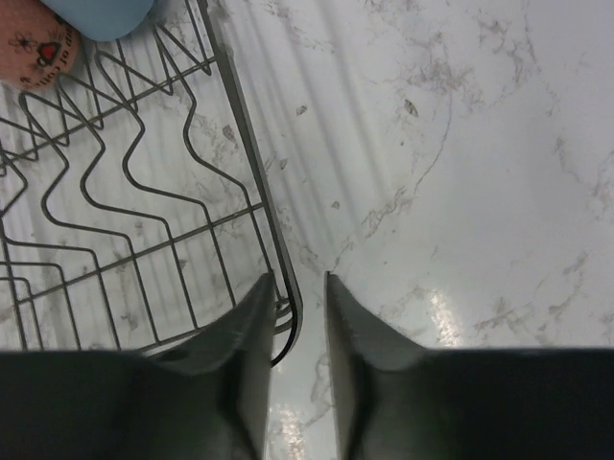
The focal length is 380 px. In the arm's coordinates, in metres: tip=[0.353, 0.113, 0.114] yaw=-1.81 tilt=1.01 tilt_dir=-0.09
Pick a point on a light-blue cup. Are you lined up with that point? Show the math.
Light-blue cup: pixel (103, 19)
Spot straight below the gripper: (338, 281)
Error right in the picture ≈ -0.153 m
Error up in the picture ≈ 0.181 m
Picture right, in the arm's axes = (cos(yaw), sin(yaw)) = (cos(-1.81), sin(-1.81)) = (-0.237, -0.972)
Picture up, in the arm's axes = (-sin(yaw), cos(yaw)) = (0.972, -0.237)
Move = error right · picture right + error up · picture up = -0.153 · (-0.237, -0.972) + 0.181 · (0.972, -0.237) = (0.212, 0.106) m
Goal = tip + move = (0.353, 0.113) + (0.212, 0.106) = (0.565, 0.219) m
Distance to move = √(0.212² + 0.106²) = 0.237 m
Lined up (within 0.02 m)? 0.237 ≥ 0.02, so no
